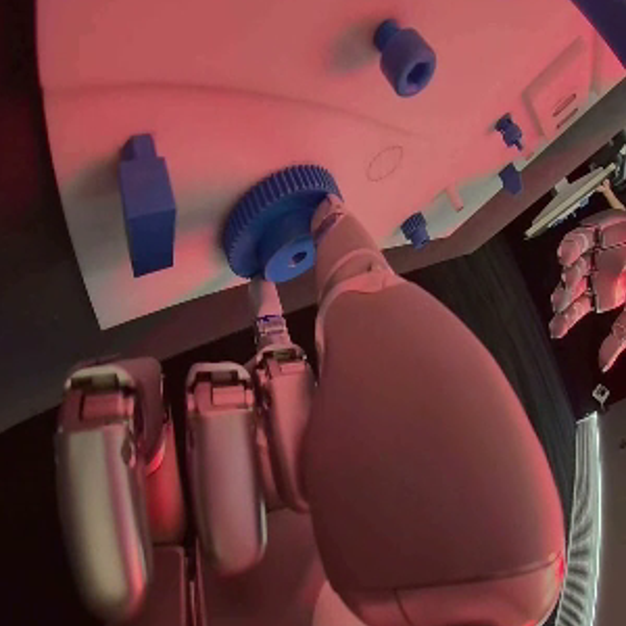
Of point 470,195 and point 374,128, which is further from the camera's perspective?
point 470,195

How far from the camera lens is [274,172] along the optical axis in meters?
0.109

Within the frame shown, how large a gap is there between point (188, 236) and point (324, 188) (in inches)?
2.36

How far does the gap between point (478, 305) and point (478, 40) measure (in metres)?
1.333

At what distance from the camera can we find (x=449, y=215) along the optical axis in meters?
0.291

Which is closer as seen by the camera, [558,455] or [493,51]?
[493,51]

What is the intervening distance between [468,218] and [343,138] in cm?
31.8

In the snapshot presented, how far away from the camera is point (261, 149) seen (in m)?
0.095

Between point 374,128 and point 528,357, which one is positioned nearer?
point 374,128

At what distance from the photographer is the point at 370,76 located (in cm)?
8.1

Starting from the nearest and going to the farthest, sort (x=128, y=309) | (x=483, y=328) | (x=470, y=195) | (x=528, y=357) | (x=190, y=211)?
1. (x=190, y=211)
2. (x=128, y=309)
3. (x=470, y=195)
4. (x=483, y=328)
5. (x=528, y=357)

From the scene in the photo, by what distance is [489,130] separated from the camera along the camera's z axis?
0.521 feet

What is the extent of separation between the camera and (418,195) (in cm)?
20.1

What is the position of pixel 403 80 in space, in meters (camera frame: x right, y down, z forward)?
(0.023, -0.050, 0.063)

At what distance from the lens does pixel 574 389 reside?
1924mm

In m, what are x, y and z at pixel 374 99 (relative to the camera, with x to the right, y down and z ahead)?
(0.021, -0.063, 0.091)

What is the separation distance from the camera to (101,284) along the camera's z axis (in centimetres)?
10.2

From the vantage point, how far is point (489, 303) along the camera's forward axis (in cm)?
130.0

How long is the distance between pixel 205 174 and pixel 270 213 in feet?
0.103

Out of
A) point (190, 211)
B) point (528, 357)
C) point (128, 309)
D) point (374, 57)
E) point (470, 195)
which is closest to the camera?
point (374, 57)

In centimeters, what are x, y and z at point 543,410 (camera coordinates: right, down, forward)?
(149.1, 49.0, 139.9)

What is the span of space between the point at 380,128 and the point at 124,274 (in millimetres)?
123

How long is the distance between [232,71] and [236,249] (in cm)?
6.5
